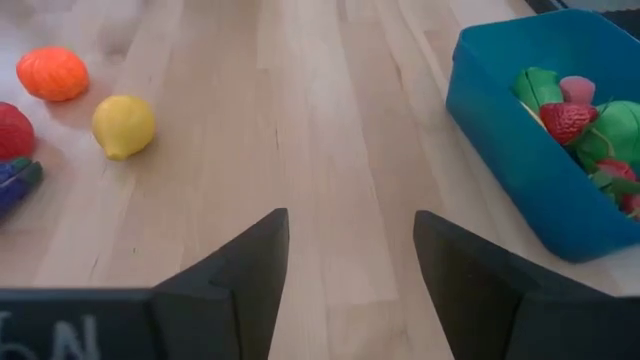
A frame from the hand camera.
- Imagine wiping the image blank with a sideways stroke beginning at the right border. Does the blue tupperware vanish ahead of the centre point?
- Yes
- Pushing the yellow lemon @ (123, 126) in a straight line until it touches the blue tupperware: which way does the yellow lemon travel in the camera's view, right or left?
- Right
- Would a gripper moving from the yellow lemon to the strawberry @ (565, 116) need to go rightward in the frame?
- Yes
- Gust hitting the strawberry @ (565, 116) on its outward-facing side: would it move right or left in the photo?
- Left
